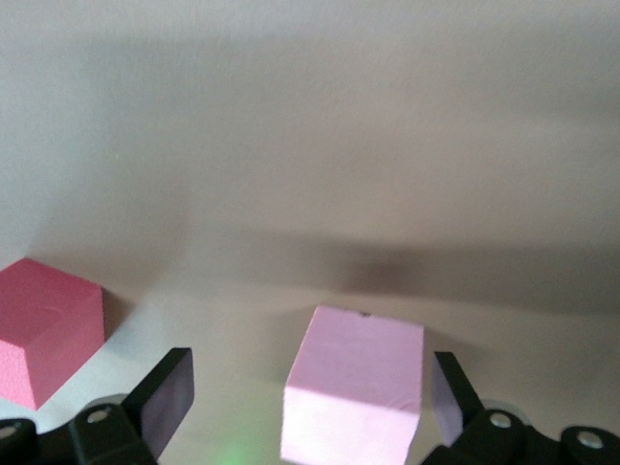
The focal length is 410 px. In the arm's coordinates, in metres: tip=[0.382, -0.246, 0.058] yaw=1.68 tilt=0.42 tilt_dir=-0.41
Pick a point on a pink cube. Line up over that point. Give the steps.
Pink cube: at (356, 392)
Where the gripper would land: (344, 281)
Offset right in the picture: about 0.016 m
Offset up in the picture: about -0.023 m
Picture right, in the arm's axes = (cos(yaw), sin(yaw)) = (cos(1.68), sin(1.68)) = (-0.109, 0.994)
Picture up, in the arm's axes = (-sin(yaw), cos(yaw)) = (-0.994, -0.109)
Move = offset right * picture right + offset up * picture up = 0.016 * (-0.109, 0.994) + (-0.023) * (-0.994, -0.109) = (0.021, 0.018) m
Target = tip + move = (0.382, -0.246) + (0.021, 0.018) = (0.403, -0.228) m
Length of the move = sqrt(0.021^2 + 0.018^2) = 0.028 m
Lined up before the move (within 0.02 m)? 0.028 >= 0.02, so no
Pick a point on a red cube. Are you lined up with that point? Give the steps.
Red cube: at (46, 323)
Where the gripper would land: (344, 281)
Offset right in the picture: about -0.171 m
Offset up in the picture: about -0.028 m
Picture right, in the arm's axes = (cos(yaw), sin(yaw)) = (cos(1.68), sin(1.68)) = (-0.109, 0.994)
Picture up, in the arm's axes = (-sin(yaw), cos(yaw)) = (-0.994, -0.109)
Move = offset right * picture right + offset up * picture up = -0.171 * (-0.109, 0.994) + (-0.028) * (-0.994, -0.109) = (0.046, -0.167) m
Target = tip + move = (0.382, -0.246) + (0.046, -0.167) = (0.428, -0.413) m
Length of the move = sqrt(0.046^2 + (-0.167)^2) = 0.173 m
Lined up (within 0.02 m)? 0.173 >= 0.02, so no
